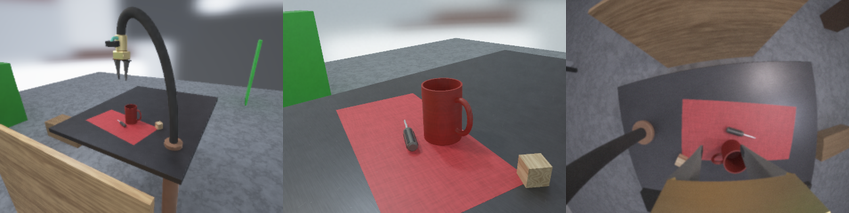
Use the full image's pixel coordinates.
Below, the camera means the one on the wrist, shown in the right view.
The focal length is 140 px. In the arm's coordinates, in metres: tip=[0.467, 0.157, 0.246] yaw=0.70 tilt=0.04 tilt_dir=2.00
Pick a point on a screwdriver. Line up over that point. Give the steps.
Screwdriver: at (736, 132)
Where the gripper would land: (715, 117)
Gap right in the image ≈ 0.070 m
Gap up in the image ≈ -0.050 m
Image right, in the arm's axes = (cos(yaw), sin(yaw)) = (cos(0.70), sin(0.70)) = (0.765, 0.644)
Image up, in the arm's axes = (-sin(yaw), cos(yaw)) = (-0.644, 0.765)
Move = gap right × image right + gap up × image up = 0.070 × (0.765, 0.644) + (-0.050) × (-0.644, 0.765) = (0.086, 0.007) m
Goal = tip + move = (0.467, 0.157) + (0.086, 0.007) = (0.553, 0.164) m
Length of the move = √(0.086² + 0.007²) = 0.086 m
Already lined up (within 0.02 m)? 0.086 ≥ 0.02, so no
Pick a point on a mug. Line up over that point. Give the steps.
Mug: at (732, 158)
Where the gripper would land: (715, 117)
Gap right in the image ≈ 0.063 m
Gap up in the image ≈ -0.152 m
Image right, in the arm's axes = (cos(yaw), sin(yaw)) = (cos(0.70), sin(0.70)) = (0.765, 0.644)
Image up, in the arm's axes = (-sin(yaw), cos(yaw)) = (-0.644, 0.765)
Move = gap right × image right + gap up × image up = 0.063 × (0.765, 0.644) + (-0.152) × (-0.644, 0.765) = (0.146, -0.076) m
Goal = tip + move = (0.467, 0.157) + (0.146, -0.076) = (0.613, 0.081) m
Length of the move = √(0.146² + (-0.076)²) = 0.165 m
Already lined up (within 0.02 m)? 0.165 ≥ 0.02, so no
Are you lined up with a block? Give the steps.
Block: at (680, 160)
Where the gripper would land: (715, 117)
Gap right in the image ≈ -0.122 m
Gap up in the image ≈ -0.145 m
Image right, in the arm's axes = (cos(yaw), sin(yaw)) = (cos(0.70), sin(0.70)) = (0.765, 0.644)
Image up, in the arm's axes = (-sin(yaw), cos(yaw)) = (-0.644, 0.765)
Move = gap right × image right + gap up × image up = -0.122 × (0.765, 0.644) + (-0.145) × (-0.644, 0.765) = (0.000, -0.189) m
Goal = tip + move = (0.467, 0.157) + (0.000, -0.189) = (0.467, -0.032) m
Length of the move = √(0.000² + (-0.189)²) = 0.189 m
Lined up (within 0.02 m)? 0.189 ≥ 0.02, so no
